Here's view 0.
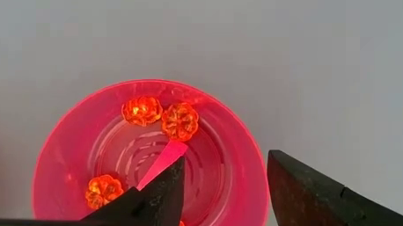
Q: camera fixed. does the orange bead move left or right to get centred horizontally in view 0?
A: Right.
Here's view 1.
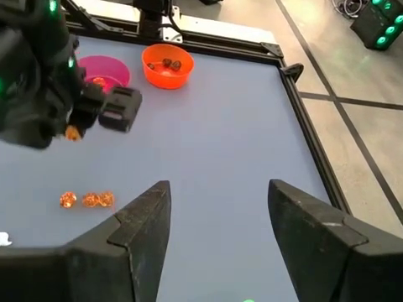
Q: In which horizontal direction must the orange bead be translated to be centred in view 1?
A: Right.
